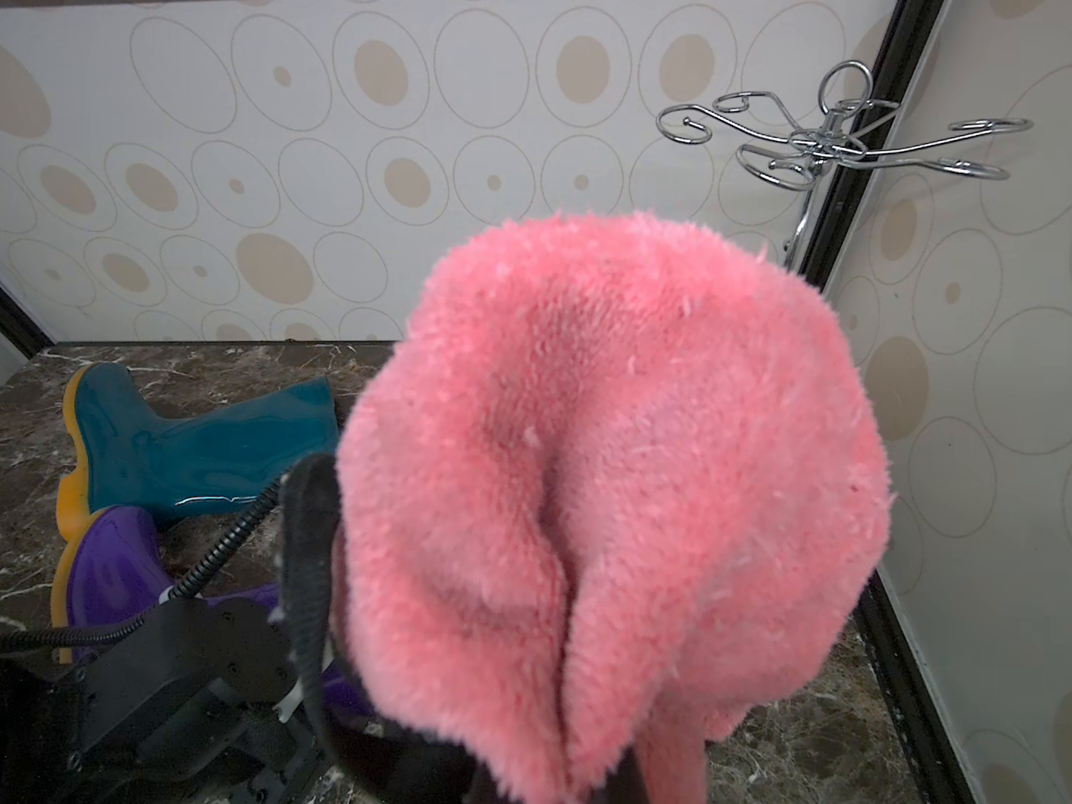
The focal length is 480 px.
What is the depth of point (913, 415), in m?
0.496
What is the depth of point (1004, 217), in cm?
39.3
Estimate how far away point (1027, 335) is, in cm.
37.3
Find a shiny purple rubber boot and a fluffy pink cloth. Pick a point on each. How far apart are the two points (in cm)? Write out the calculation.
Shiny purple rubber boot: pixel (112, 579), depth ~ 43.0 cm
Fluffy pink cloth: pixel (615, 483), depth ~ 7.4 cm
Difference across the image ~ 42.3 cm
Depth difference = 43.0 - 7.4 = 35.6 cm
Straight-line distance = sqrt(difference across the image**2 + depth difference**2) = sqrt(42.3**2 + 35.6**2) = 55.3 cm
